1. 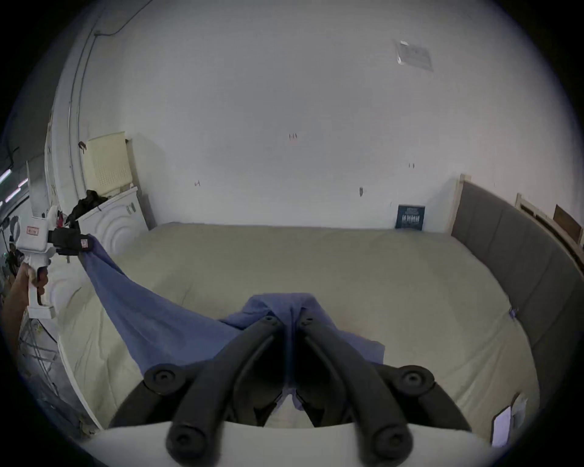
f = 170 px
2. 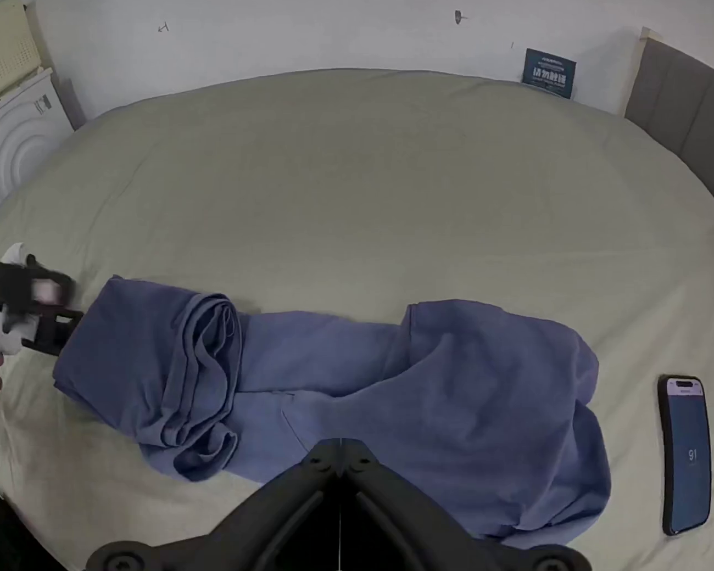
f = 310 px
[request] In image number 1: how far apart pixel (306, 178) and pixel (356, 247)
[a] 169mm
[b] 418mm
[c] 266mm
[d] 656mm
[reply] b
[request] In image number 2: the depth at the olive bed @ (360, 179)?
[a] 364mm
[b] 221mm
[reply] a
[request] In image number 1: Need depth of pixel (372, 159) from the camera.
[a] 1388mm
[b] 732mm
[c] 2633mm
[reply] b
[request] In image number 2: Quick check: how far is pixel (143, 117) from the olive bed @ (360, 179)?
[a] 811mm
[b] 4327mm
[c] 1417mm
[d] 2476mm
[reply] a
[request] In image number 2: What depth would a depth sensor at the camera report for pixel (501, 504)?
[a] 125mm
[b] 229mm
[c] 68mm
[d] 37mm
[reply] a
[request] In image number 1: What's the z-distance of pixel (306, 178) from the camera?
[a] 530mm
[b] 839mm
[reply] b
